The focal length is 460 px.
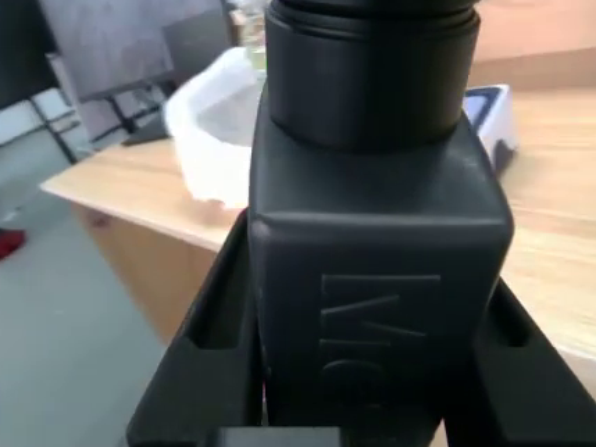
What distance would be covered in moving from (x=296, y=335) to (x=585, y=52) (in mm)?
694

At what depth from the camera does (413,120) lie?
6.6 centimetres

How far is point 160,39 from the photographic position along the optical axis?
1.015 m

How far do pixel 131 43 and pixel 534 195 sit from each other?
3.259 ft

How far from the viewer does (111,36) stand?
110.0 cm

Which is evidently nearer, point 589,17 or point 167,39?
point 589,17

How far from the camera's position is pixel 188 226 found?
23.02 inches

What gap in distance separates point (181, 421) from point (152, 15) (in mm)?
1097

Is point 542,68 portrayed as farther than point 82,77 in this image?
No

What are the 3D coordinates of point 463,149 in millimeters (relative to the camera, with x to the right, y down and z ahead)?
(26, -11, 70)

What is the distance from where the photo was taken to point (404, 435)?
91 mm

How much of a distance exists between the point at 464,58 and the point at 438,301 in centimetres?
3.6

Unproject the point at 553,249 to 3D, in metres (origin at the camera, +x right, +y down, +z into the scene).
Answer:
(0.191, 0.020, 0.330)

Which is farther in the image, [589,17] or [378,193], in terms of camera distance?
[589,17]

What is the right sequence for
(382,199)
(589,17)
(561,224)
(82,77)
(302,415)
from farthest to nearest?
(82,77) > (589,17) > (561,224) > (302,415) > (382,199)

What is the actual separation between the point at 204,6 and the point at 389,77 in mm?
965

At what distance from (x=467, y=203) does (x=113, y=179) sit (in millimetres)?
929

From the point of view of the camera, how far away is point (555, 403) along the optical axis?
0.226 ft

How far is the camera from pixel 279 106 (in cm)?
7.1

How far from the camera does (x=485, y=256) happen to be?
60mm

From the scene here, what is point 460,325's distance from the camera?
0.227ft

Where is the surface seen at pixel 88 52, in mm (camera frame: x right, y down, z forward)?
(-534, -437, 1171)

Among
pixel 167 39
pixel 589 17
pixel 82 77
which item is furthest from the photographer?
pixel 82 77
